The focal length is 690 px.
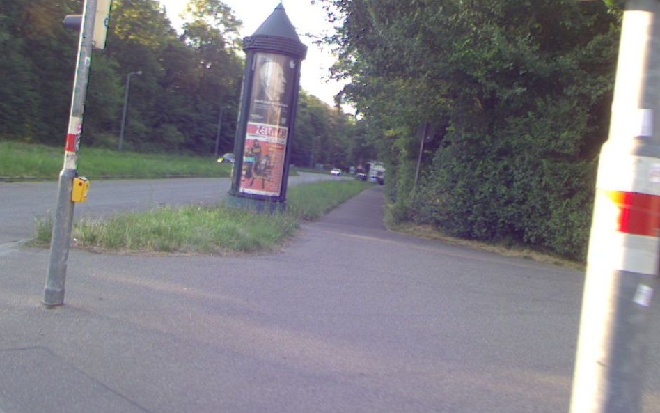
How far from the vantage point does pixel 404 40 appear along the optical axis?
14.4 meters

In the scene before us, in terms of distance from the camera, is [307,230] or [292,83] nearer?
[307,230]

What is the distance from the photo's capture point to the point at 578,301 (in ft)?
33.3

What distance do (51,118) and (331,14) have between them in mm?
42474

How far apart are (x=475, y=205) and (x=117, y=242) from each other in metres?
9.64

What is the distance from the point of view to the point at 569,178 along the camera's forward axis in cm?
1445

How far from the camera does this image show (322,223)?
18.6 metres

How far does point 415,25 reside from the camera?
1619cm

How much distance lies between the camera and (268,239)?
11.9 m

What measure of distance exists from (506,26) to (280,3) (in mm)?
5622

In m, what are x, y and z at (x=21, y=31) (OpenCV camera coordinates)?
(-23.47, -12.79, 50.14)

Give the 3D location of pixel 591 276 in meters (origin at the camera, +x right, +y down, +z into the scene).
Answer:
(4.76, 1.21, 13.07)

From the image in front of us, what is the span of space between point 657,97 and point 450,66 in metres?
4.19

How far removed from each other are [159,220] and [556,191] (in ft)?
26.5

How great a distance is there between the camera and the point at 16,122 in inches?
1899

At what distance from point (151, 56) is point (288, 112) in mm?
58917

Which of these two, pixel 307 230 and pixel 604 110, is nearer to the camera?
pixel 307 230

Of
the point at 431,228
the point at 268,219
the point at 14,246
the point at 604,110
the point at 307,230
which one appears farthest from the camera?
the point at 431,228

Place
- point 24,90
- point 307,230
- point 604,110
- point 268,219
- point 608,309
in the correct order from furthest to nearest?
point 24,90 → point 604,110 → point 307,230 → point 268,219 → point 608,309

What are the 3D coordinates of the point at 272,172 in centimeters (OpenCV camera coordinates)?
(-145, -83, 1708)

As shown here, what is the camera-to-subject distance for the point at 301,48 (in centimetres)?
1700

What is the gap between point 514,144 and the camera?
15478mm

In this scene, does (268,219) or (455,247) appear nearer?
(268,219)
